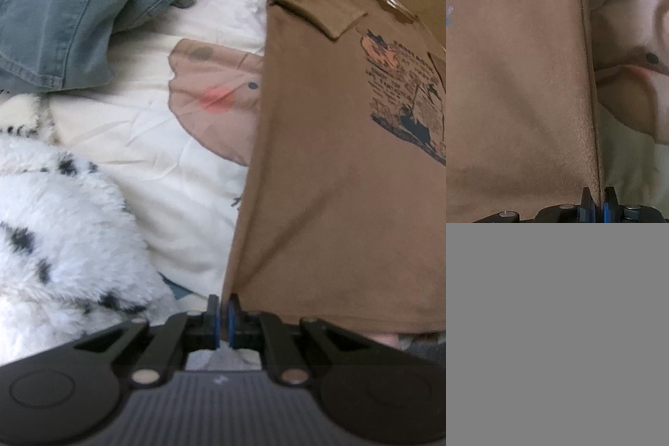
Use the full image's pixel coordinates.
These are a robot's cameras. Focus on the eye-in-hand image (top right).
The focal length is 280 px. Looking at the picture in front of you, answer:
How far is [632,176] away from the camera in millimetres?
226

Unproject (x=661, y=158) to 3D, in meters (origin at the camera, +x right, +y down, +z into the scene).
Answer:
(0.084, 0.038, 0.212)

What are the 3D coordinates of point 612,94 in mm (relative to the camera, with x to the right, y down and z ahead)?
(48, -15, 238)

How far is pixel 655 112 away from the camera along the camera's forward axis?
21.3cm

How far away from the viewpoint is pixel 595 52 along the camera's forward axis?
0.243 meters

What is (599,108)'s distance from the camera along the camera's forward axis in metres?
0.243

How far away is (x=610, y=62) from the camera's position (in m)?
0.236

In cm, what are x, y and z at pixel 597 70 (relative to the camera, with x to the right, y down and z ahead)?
(3.5, -3.7, 24.4)

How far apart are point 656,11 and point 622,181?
0.504 ft

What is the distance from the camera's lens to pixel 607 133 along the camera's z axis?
0.782 ft

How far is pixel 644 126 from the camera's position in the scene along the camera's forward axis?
0.222 m

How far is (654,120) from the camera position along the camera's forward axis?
215mm

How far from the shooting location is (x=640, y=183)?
0.734 ft
